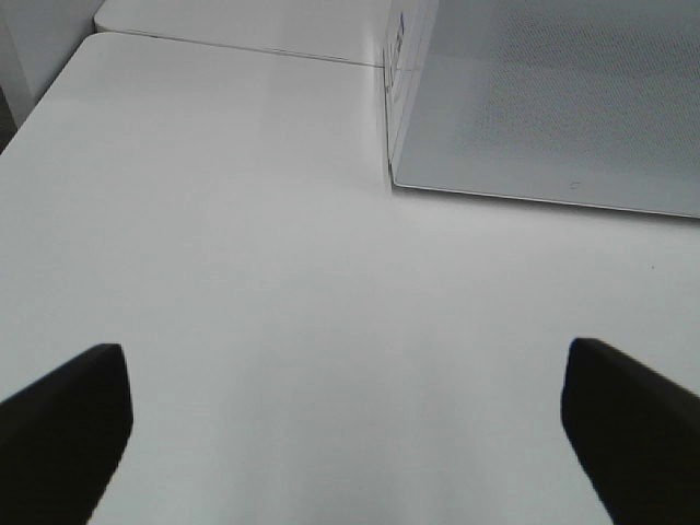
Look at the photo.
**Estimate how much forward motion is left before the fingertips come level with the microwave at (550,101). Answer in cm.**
Roughly 35.7cm.

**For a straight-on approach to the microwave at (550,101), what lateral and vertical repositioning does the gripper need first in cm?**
Move 17.3cm to the right and 1.9cm up.

